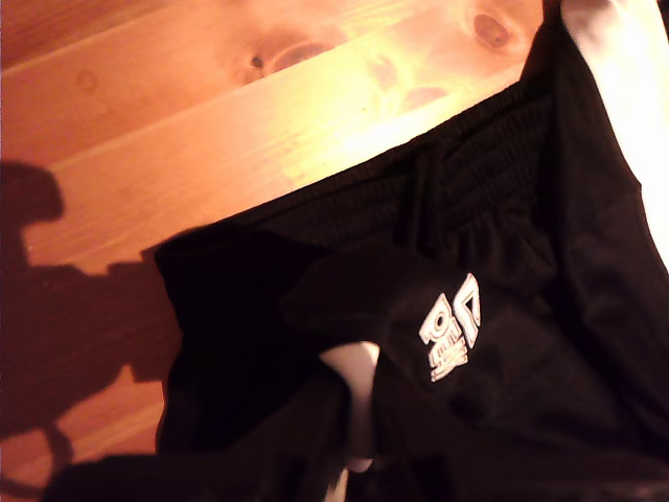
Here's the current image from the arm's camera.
Which is closest to the camera between point <55, 49> and the shorts located at <501, 241>? Point <55, 49>, by the look of it.
the depth at point <46, 261>? I need it in m. About 0.24 m.
Please verify whether the lens is less than 0.6 m from point <160, 425>. yes
Find the distance between point <25, 352> and the camera. I need it in m. It's about 0.25 m away.
